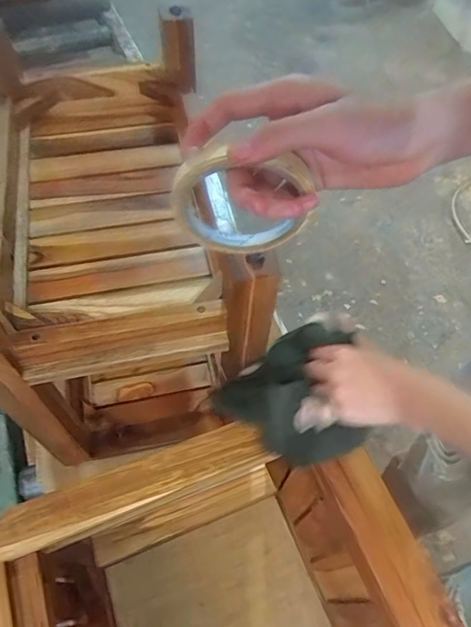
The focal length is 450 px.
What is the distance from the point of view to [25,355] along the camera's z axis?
1.455 ft

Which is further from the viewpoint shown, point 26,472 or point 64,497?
point 26,472

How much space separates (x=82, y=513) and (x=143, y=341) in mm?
177

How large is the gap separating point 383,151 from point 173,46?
1.906 ft

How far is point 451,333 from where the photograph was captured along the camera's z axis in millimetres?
1351

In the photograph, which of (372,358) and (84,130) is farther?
(84,130)

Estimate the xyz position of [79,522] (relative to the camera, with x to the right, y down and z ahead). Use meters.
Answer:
(-0.149, 0.201, 0.425)

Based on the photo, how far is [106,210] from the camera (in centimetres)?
61.2

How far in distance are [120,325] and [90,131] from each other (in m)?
0.417

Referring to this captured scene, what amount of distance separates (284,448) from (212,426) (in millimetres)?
309

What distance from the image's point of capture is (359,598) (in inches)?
18.42

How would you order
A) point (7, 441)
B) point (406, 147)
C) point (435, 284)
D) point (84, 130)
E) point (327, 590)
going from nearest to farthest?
point (406, 147), point (327, 590), point (84, 130), point (7, 441), point (435, 284)

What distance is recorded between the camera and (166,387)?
0.800m

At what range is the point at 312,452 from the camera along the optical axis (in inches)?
18.04

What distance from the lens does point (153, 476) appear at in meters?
0.449

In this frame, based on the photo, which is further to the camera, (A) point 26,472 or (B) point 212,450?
(A) point 26,472

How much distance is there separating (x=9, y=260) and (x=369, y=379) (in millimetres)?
435

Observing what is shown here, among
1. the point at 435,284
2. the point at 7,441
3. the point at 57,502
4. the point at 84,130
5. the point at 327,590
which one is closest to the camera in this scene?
the point at 57,502

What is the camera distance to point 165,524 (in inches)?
26.22

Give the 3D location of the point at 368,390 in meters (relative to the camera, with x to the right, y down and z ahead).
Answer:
(0.129, 0.076, 0.440)

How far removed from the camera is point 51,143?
27.46 inches

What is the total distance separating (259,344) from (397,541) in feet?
0.773

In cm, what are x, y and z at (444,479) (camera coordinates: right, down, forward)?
(29.2, 23.2, 62.7)
